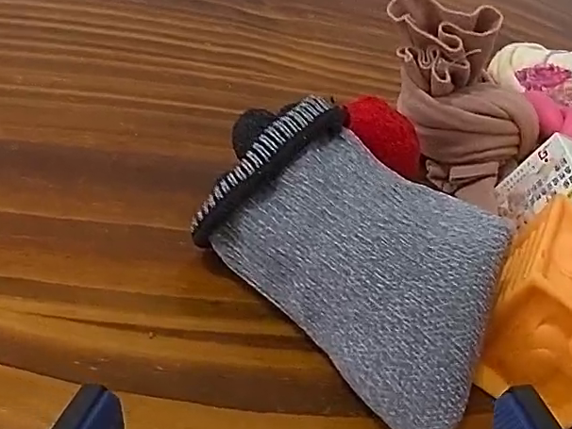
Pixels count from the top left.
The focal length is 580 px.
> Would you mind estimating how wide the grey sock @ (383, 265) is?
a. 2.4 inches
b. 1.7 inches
a
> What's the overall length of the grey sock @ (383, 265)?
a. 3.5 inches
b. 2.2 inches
a
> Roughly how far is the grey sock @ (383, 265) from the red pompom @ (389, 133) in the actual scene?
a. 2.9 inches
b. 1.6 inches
a
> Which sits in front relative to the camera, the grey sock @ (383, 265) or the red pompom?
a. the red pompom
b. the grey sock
b
